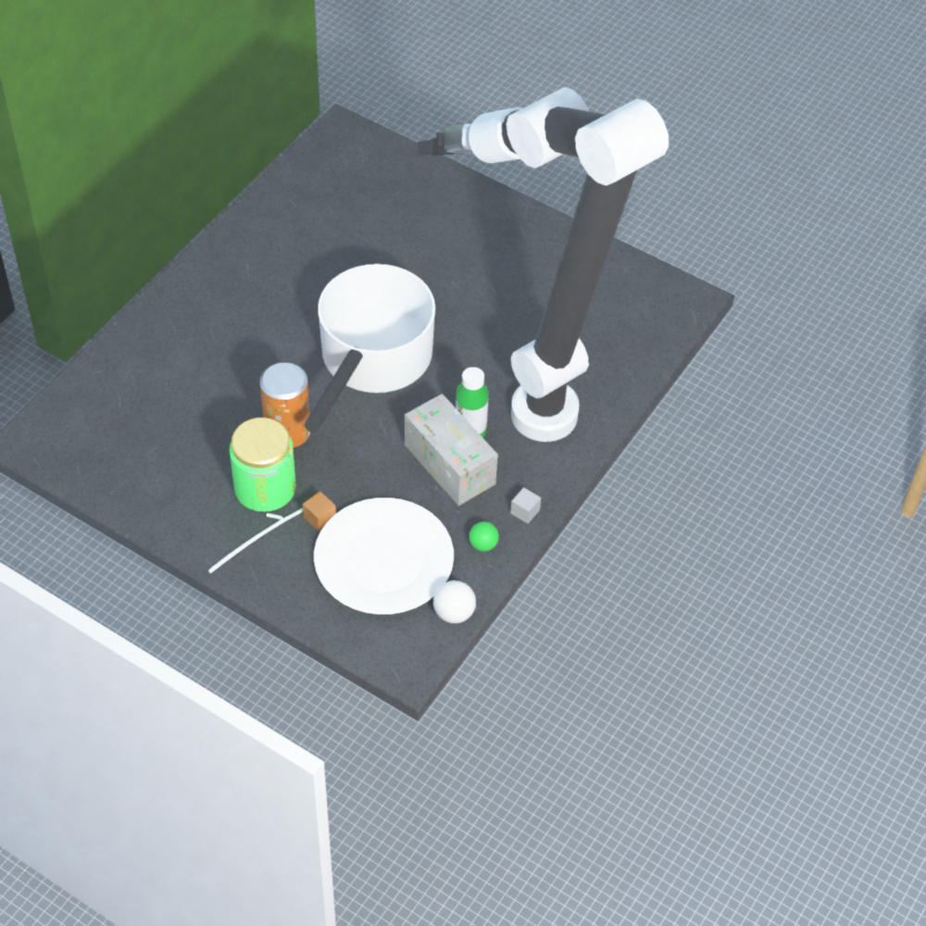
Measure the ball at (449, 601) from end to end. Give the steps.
Actual size: about 5.5 cm
Edge pixels: (433, 601), (475, 601)
Size in pixels = 475 - 433 = 42 px
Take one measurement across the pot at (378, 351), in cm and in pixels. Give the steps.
Actual size: about 16.0 cm
Edge pixels: (321, 345), (429, 358)
Size in pixels = sqrt((429 - 321)^2 + (358 - 345)^2) = 109 px
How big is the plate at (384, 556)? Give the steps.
Actual size: about 18.9 cm
Edge pixels: (315, 556), (453, 556)
Size in pixels = 453 - 315 = 138 px
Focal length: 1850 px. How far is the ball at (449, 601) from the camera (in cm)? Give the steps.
Distance from the camera = focal length * actual size / size in pixels = 1850 * 5.5 / 42 = 242.3 cm
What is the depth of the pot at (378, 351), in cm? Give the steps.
Distance from the camera = focal length * actual size / size in pixels = 1850 * 16.0 / 109 = 271.6 cm
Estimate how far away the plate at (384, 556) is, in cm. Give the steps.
Distance from the camera = focal length * actual size / size in pixels = 1850 * 18.9 / 138 = 253.4 cm
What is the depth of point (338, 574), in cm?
252.9
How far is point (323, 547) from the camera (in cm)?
255.1
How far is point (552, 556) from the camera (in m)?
3.580
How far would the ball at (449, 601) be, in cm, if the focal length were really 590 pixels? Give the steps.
Distance from the camera = focal length * actual size / size in pixels = 590 * 5.5 / 42 = 77.3 cm
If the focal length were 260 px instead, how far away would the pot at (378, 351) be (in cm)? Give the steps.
Distance from the camera = focal length * actual size / size in pixels = 260 * 16.0 / 109 = 38.2 cm
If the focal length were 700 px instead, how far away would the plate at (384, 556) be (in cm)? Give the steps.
Distance from the camera = focal length * actual size / size in pixels = 700 * 18.9 / 138 = 95.9 cm
